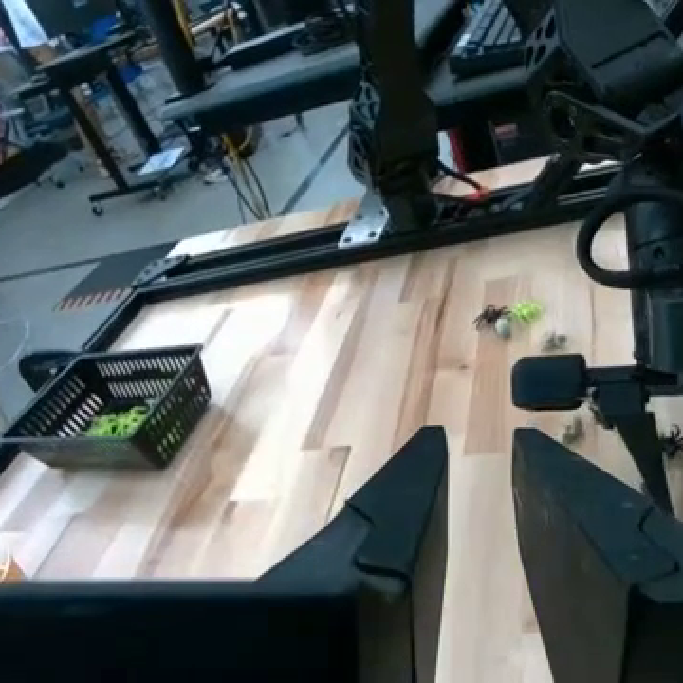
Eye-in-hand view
Tell the distance of the fingers tips to the black spider located at [492, 313].
A. 16 in
B. 10 in
A
